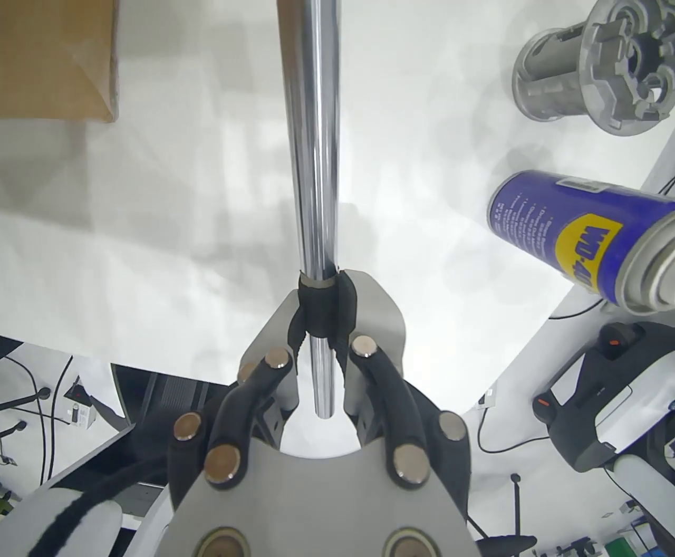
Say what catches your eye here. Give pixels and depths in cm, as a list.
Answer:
- chrome metal rod (308, 157): 7.9 cm
- blue spray can (576, 243): 10.4 cm

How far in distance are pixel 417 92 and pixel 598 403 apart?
4.407ft

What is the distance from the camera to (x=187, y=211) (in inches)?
6.57

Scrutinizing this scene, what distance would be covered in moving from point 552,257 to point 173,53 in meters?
0.225

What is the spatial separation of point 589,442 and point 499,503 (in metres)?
1.121

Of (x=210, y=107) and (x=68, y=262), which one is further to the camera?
(x=68, y=262)

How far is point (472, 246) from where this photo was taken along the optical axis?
0.179 meters

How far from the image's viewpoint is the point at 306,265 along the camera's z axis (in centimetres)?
10.6

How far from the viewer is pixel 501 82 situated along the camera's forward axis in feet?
0.433

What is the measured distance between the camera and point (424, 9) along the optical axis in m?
0.116

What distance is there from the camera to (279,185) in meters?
0.160

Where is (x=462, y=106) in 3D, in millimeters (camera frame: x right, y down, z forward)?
(75, -99, 138)

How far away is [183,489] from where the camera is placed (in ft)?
0.188

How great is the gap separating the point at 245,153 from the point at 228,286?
0.097 meters

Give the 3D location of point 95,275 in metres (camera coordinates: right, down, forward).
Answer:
(-0.183, -0.003, 0.188)

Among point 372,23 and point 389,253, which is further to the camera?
point 389,253

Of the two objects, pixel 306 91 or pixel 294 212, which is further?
pixel 294 212

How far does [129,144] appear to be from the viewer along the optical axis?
5.75 inches
